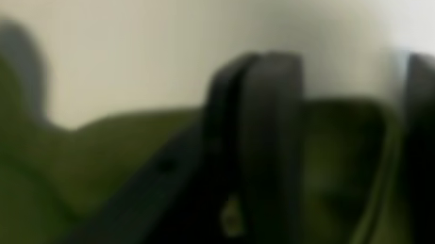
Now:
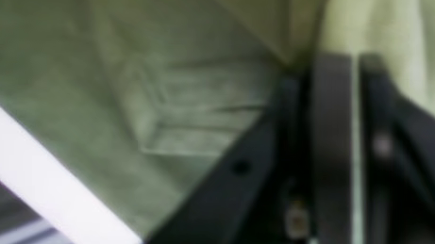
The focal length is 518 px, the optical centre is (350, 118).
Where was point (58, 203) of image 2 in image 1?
out of view
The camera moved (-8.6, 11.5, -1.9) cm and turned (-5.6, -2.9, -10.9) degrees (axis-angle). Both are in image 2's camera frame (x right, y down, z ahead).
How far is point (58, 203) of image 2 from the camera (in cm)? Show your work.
Match in image 1: out of view, so can't triangulate
Depth by eye ~ 18.2 cm
